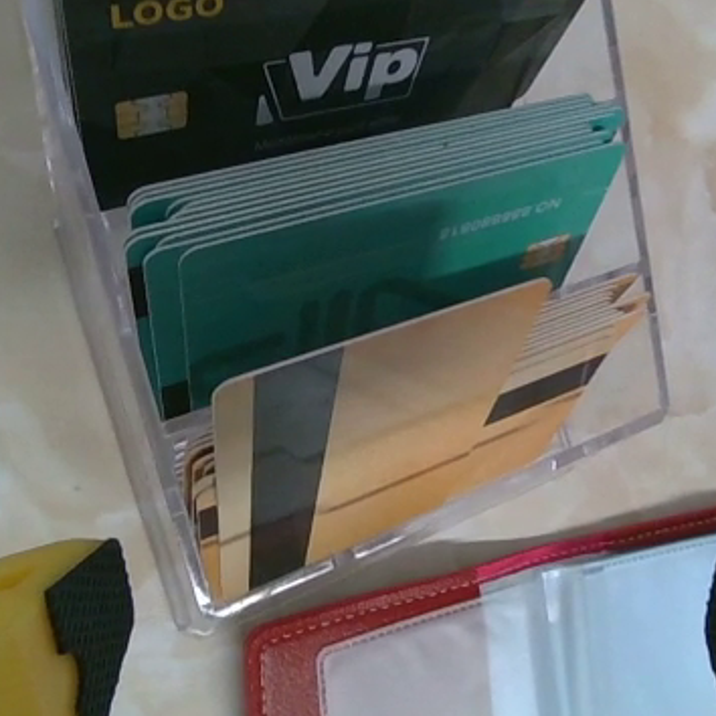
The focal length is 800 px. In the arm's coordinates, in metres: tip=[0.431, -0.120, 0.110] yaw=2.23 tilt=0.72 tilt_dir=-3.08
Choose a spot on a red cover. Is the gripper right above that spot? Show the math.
Red cover: pixel (286, 710)
Where the gripper would land: (287, 520)
Offset right in the image ≈ 0.011 m
Offset up in the image ≈ -0.046 m
Image right, in the arm's axes = (cos(yaw), sin(yaw)) = (cos(2.23), sin(2.23)) = (-0.612, 0.790)
Image up, in the arm's axes = (-sin(yaw), cos(yaw)) = (-0.790, -0.612)
Move = offset right × image right + offset up × image up = 0.011 × (-0.612, 0.790) + (-0.046) × (-0.790, -0.612) = (0.030, 0.037) m
New position = tip + move = (0.431, -0.120) + (0.030, 0.037) = (0.461, -0.083) m
Distance to move = √(0.030² + 0.037²) = 0.048 m
Lined up (within 0.02 m)? 0.048 ≥ 0.02, so no
